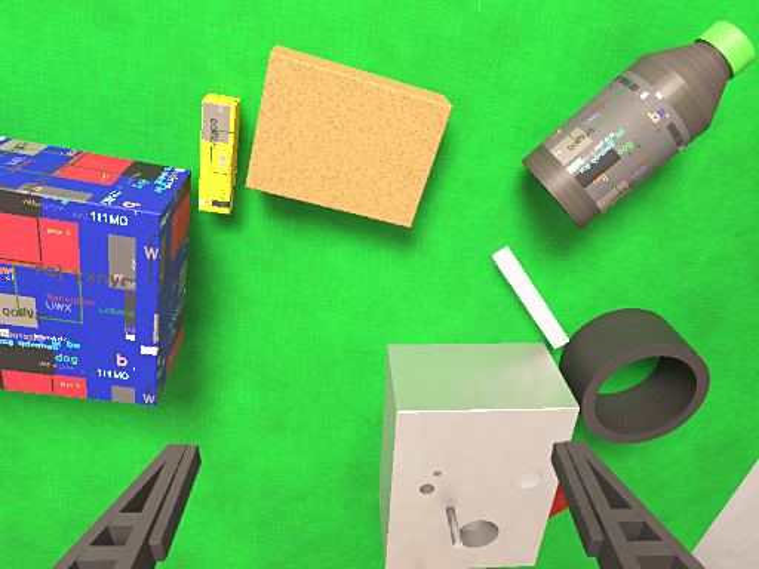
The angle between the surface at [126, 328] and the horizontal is 0 deg.
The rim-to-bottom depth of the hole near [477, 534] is 15 mm.
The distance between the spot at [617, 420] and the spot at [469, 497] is 136 mm.
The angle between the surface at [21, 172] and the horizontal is 90 deg.
